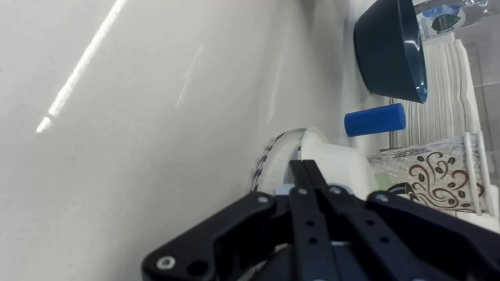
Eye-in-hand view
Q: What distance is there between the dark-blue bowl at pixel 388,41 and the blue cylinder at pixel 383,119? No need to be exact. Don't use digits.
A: one hundred twenty-two millimetres
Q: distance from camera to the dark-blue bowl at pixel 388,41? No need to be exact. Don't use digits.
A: three hundred seventy millimetres
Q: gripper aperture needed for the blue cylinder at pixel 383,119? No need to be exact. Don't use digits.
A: twenty-eight millimetres
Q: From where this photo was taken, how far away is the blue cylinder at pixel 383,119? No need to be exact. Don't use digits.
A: three hundred seventeen millimetres
